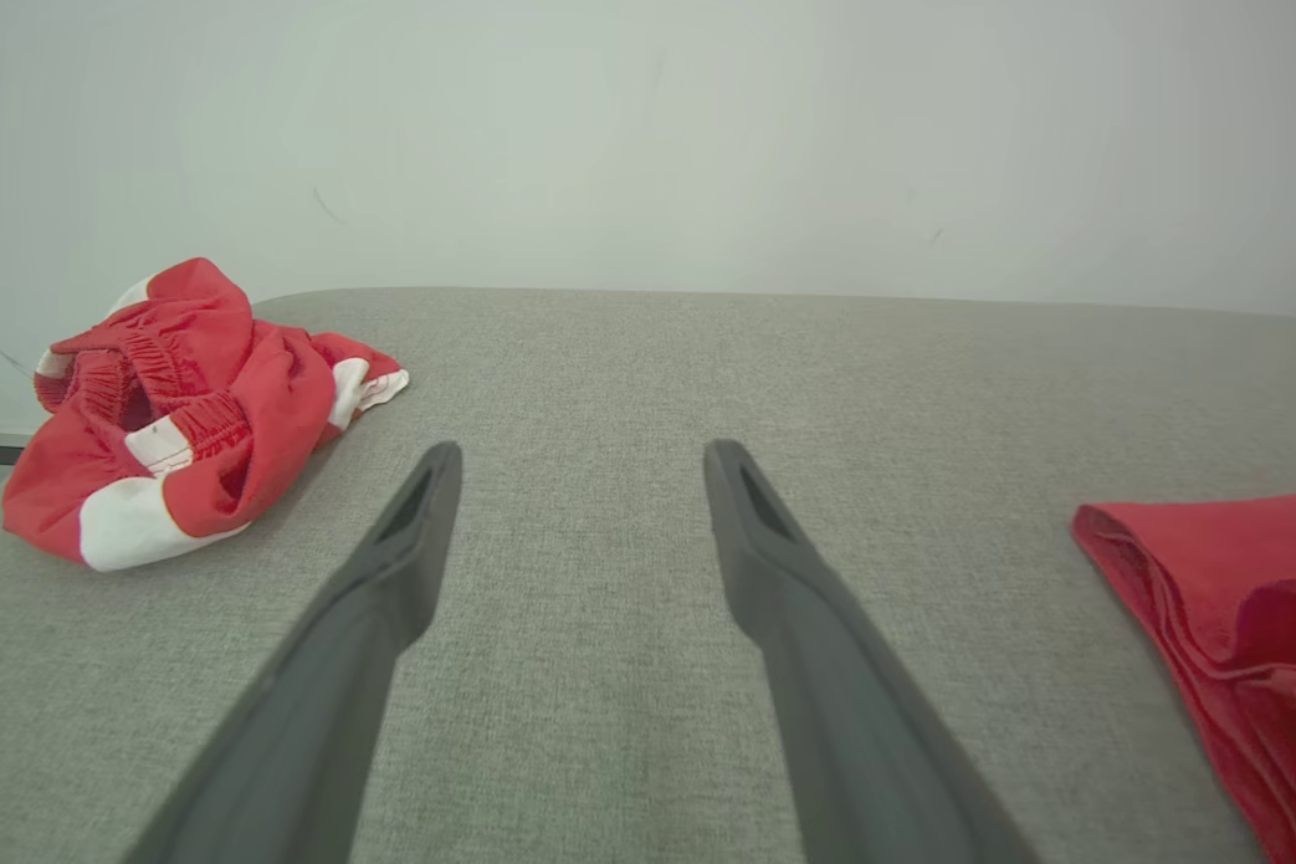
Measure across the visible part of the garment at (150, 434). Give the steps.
True size ≈ 14.6 cm
Edges: (29, 541), (275, 324)
Size in pixels = sqrt((275 - 29)^2 + (541 - 324)^2) = 328 px
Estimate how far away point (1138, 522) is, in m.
0.197
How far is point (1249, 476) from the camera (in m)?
0.237
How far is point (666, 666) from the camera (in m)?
0.184
